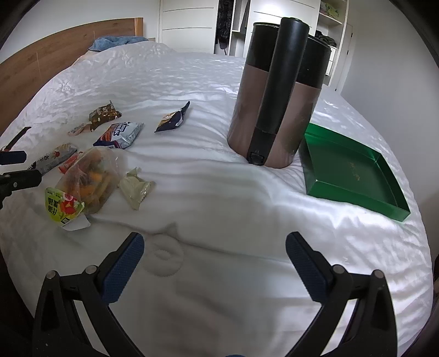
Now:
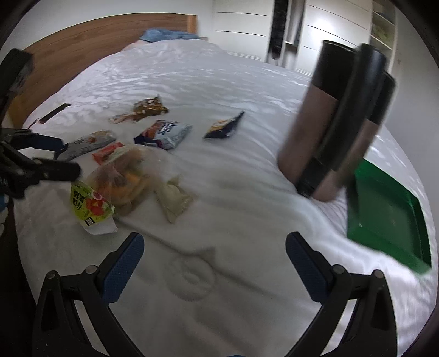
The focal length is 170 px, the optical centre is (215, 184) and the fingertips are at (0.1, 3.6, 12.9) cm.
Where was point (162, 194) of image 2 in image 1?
[124, 186]
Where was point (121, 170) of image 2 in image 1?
[85, 170]
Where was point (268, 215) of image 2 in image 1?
[224, 187]
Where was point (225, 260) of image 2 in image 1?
[188, 231]
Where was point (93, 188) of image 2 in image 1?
[64, 191]
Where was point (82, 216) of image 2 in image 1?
[59, 219]
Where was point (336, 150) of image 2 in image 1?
[270, 115]
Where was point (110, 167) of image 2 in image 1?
[75, 168]
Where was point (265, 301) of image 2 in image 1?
[235, 262]
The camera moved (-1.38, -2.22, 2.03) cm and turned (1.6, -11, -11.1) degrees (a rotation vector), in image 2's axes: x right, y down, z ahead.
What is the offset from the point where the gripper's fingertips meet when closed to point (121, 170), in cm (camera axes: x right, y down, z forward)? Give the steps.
Match in image 1: (85, 170)
Lens distortion: too large to triangulate
Depth by eye ~ 15.5 cm
Right of the camera ~ -9.7 cm
Down from the camera ~ -1.4 cm
From the fingertips = (right, down, depth) - fingertips = (-9.7, -1.4, 15.5) - (0.1, 3.6, 12.9) = (-9.8, -5.0, 2.6) cm
Between the fingers? no
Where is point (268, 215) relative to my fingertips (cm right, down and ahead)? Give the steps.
Match in image 1: (224, 187)
Lens distortion: too large to triangulate
Depth by eye ~ 19.2 cm
Right of the camera ~ 6.4 cm
Down from the camera ~ 3.7 cm
From the fingertips = (right, down, depth) - fingertips = (6.4, 3.7, 19.2) - (0.1, 3.6, 12.9) = (6.3, 0.1, 6.3) cm
Between the fingers? no
